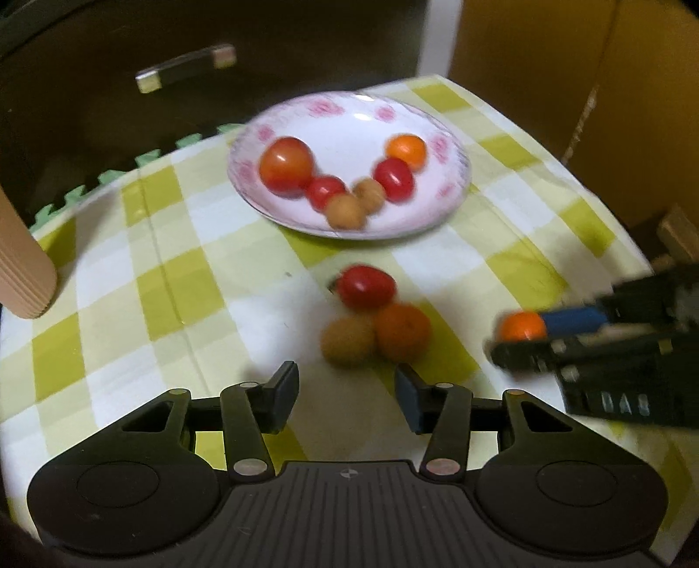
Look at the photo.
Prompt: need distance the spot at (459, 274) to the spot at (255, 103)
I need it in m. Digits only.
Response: 0.266

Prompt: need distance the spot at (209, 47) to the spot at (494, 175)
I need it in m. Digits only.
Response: 0.294

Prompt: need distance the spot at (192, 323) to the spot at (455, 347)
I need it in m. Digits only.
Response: 0.162

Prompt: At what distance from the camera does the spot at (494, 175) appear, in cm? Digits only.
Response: 27.1

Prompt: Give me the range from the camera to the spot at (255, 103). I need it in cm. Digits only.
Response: 29.1

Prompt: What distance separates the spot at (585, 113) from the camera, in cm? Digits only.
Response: 48.1

